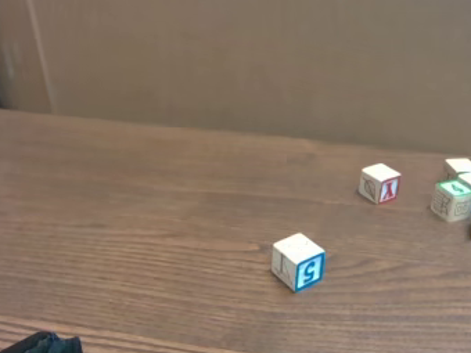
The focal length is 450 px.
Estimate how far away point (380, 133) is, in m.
0.609
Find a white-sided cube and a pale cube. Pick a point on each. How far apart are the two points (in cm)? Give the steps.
White-sided cube: at (297, 255), depth ~ 34.8 cm
Pale cube: at (380, 179), depth ~ 46.7 cm
Gap in the image plane ~ 10.9 cm
Depth gap = 46.7 - 34.8 = 11.9 cm
Total distance = sqrt(gap in the image plane**2 + depth gap**2) = sqrt(10.9**2 + 11.9**2) = 16.1 cm
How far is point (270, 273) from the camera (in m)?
0.375
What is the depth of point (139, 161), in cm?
54.4
